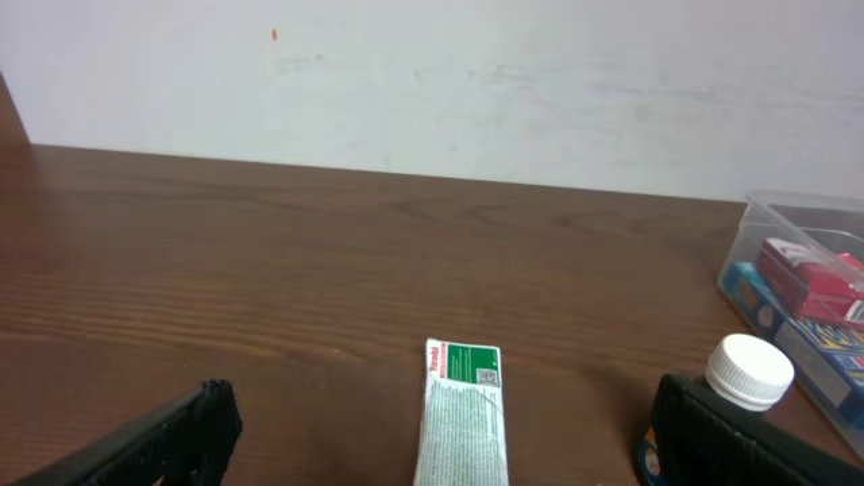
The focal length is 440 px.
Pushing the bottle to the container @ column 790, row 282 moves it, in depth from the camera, farther
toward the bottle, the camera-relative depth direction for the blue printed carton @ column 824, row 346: closer
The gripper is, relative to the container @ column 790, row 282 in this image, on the left.
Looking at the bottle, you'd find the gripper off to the left in this shot.
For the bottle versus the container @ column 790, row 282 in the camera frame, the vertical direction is down.
